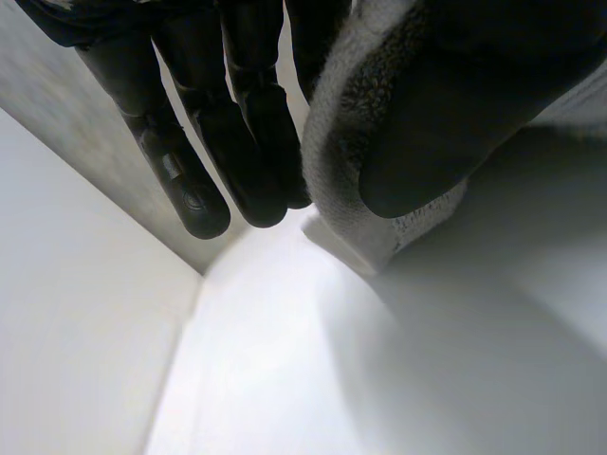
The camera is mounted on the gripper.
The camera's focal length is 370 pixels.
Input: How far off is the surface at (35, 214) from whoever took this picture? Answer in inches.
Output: About 18.1 in
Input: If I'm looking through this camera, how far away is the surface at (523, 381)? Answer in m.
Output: About 0.148 m
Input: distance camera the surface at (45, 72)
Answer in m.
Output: About 0.551 m
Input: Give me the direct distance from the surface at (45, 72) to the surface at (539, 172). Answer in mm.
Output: About 654 mm
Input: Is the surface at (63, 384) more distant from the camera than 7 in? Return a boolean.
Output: True
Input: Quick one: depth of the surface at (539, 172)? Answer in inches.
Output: About 9.0 in
